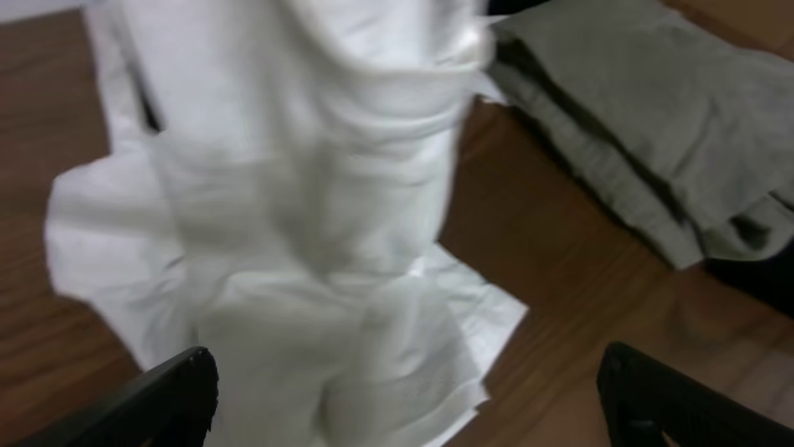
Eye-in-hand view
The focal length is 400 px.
the grey garment at column 660, row 104 sideways distance from gripper ... Right by 0.199 metres.
lateral move to align with the white cloth at column 354, row 358 ... Left by 0.026 metres.
distance from camera to the white cloth at column 354, row 358 ... 0.229 metres.
